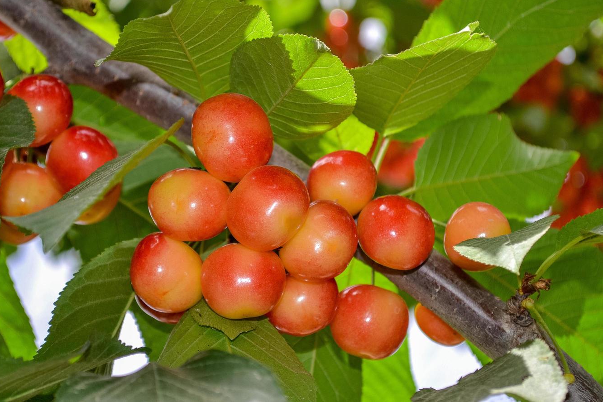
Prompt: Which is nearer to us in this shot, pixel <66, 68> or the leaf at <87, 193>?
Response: the leaf at <87, 193>

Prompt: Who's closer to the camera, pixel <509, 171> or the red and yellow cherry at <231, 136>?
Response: the red and yellow cherry at <231, 136>

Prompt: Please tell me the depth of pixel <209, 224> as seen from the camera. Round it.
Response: 11 inches

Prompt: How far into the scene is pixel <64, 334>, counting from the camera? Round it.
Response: 11 inches

